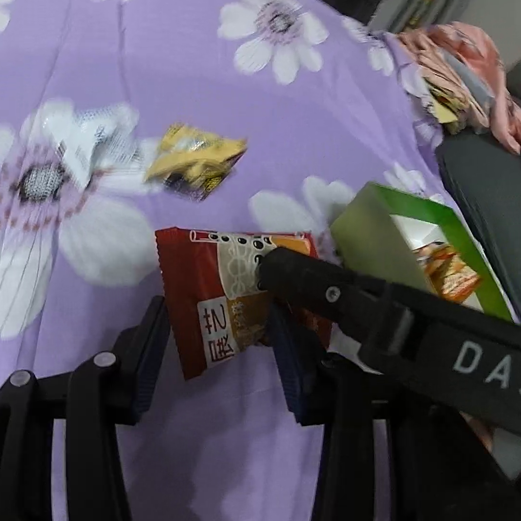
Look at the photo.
Need depth of the open green cardboard box @ (439, 224) from the camera. Reply in plain English.
Answer:
Along the camera's viewing axis, the open green cardboard box @ (439, 224) is 0.332 m out.
How wide must the gripper open to fit around the crumpled yellow snack packet @ (195, 162)? Reply in plain English.
Answer:
To fit around the crumpled yellow snack packet @ (195, 162), the fingers should spread 0.066 m.
Taking depth into account, what's the distance between the white-and-silver packet @ (94, 138) and the open green cardboard box @ (439, 224)? Reply in plain English.
Answer:
The vector from the white-and-silver packet @ (94, 138) to the open green cardboard box @ (439, 224) has a length of 0.426 m.
Let me know the depth of the crumpled yellow snack packet @ (195, 162). Reply in plain English.
Answer:
Seen from the camera, the crumpled yellow snack packet @ (195, 162) lies at a depth of 0.219 m.
